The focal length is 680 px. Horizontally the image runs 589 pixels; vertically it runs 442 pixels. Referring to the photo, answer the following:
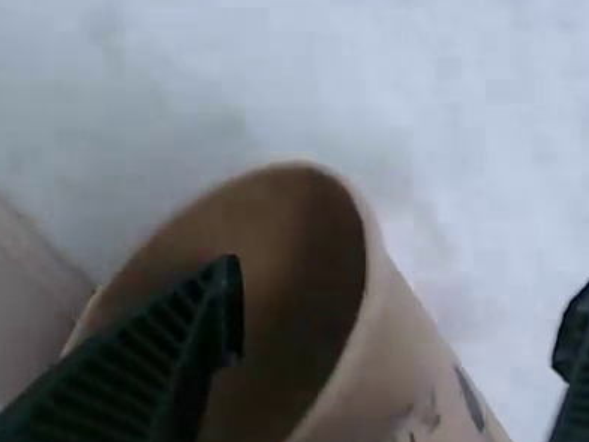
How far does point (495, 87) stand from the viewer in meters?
0.159

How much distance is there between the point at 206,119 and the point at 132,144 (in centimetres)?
2.1

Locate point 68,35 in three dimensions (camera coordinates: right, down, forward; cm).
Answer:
(-5.4, -4.4, 15.6)

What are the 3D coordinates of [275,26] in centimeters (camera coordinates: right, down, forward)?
(-0.4, -4.4, 15.2)

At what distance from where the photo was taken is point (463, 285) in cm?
19.3

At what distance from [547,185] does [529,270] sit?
0.085 feet

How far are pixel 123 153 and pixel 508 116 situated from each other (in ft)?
0.315

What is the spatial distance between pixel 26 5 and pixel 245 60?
0.173ft

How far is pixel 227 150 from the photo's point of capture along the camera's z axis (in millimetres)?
171

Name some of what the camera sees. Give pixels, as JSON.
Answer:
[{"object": "tipped paper cup", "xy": [390, 393]}]

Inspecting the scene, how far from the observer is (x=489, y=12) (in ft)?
0.489

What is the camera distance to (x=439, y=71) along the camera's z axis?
157 mm

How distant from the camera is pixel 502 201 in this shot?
181 mm

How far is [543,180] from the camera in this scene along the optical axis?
0.177 meters

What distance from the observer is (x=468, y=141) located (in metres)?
0.168
